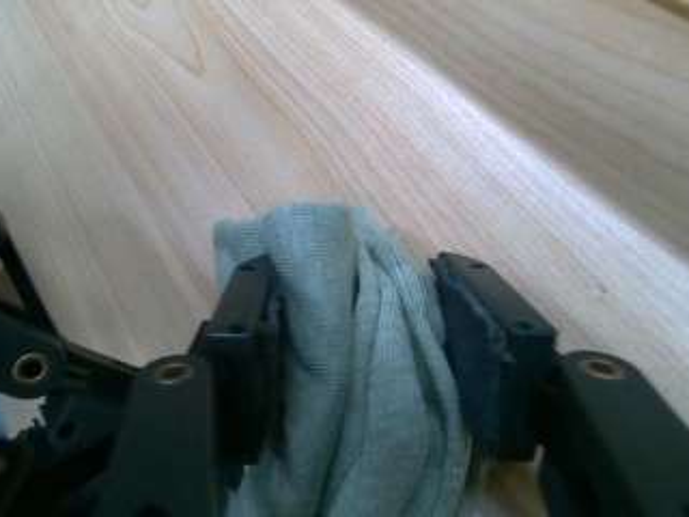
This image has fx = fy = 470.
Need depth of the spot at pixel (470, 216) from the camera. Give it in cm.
11.6 centimetres

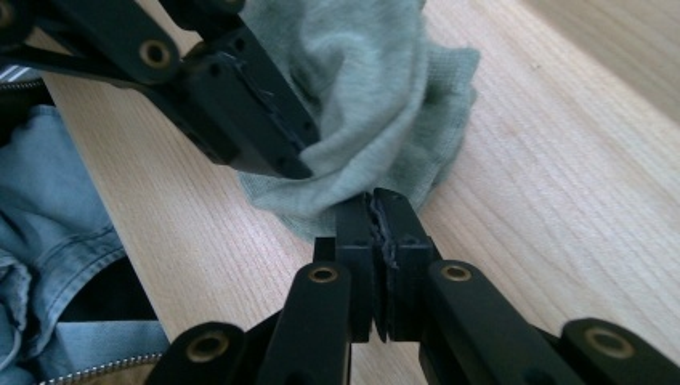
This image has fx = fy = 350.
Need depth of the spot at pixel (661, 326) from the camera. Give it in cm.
9.6 centimetres

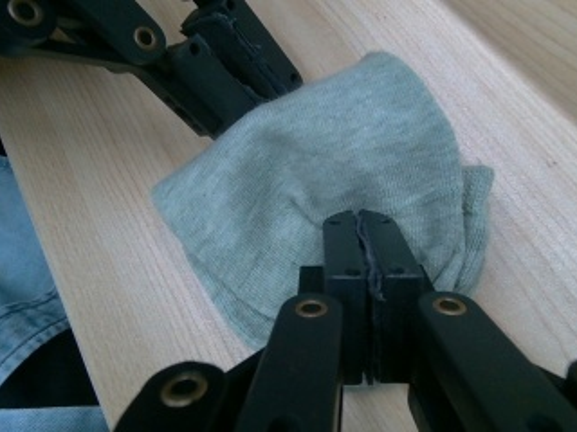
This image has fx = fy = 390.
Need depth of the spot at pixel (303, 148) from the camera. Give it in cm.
8.9 centimetres

